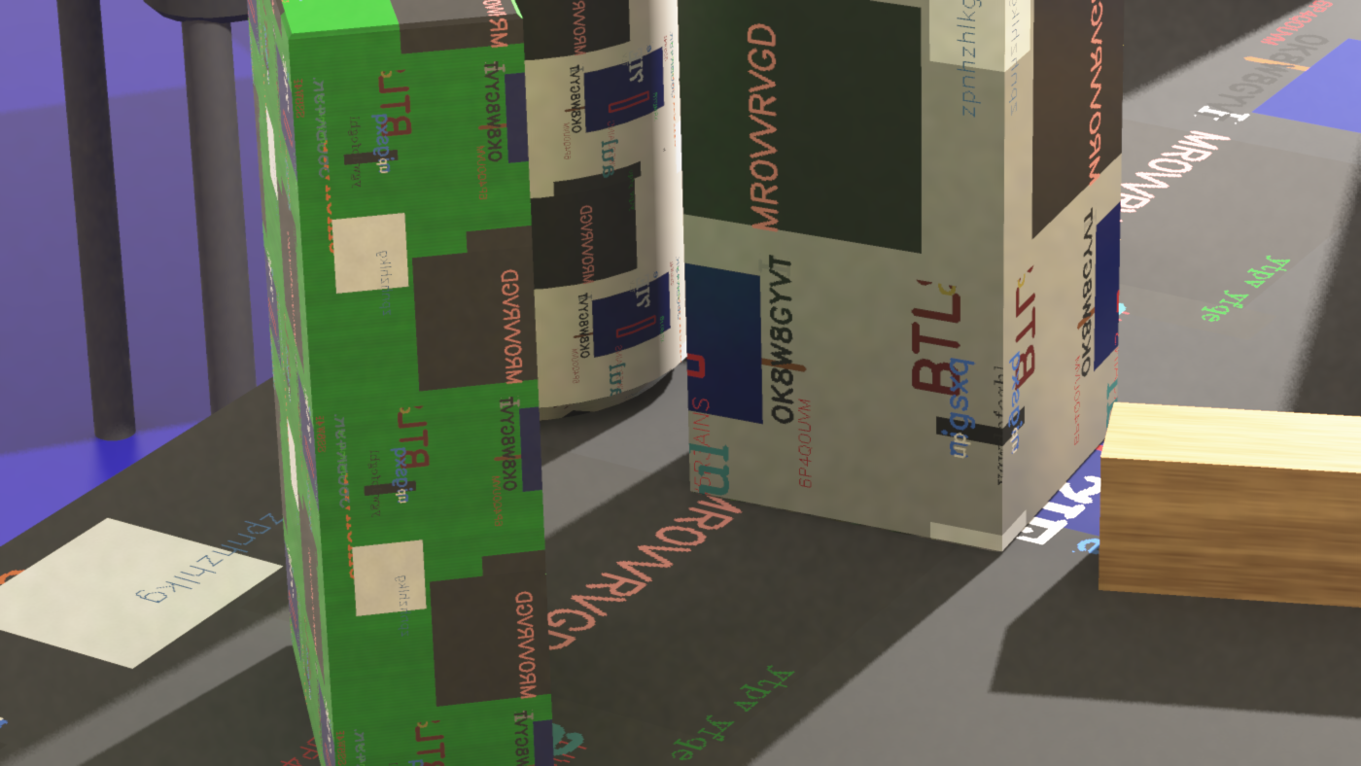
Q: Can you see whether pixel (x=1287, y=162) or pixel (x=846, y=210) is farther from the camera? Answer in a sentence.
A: Between pixel (x=1287, y=162) and pixel (x=846, y=210), the object deeper in the scene is pixel (x=1287, y=162).
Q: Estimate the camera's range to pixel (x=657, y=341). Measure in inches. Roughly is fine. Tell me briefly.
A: The picture puts pixel (x=657, y=341) at a depth of 41 inches.
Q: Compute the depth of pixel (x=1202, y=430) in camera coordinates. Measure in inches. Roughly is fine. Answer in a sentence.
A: Relative to the camera, pixel (x=1202, y=430) sits at a depth of 37 inches.
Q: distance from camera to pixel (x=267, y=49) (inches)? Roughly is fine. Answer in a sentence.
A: Seen from the camera, pixel (x=267, y=49) lies at a depth of 33 inches.
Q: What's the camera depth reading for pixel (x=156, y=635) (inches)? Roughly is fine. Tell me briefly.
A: In camera coordinates, pixel (x=156, y=635) has a depth of 37 inches.
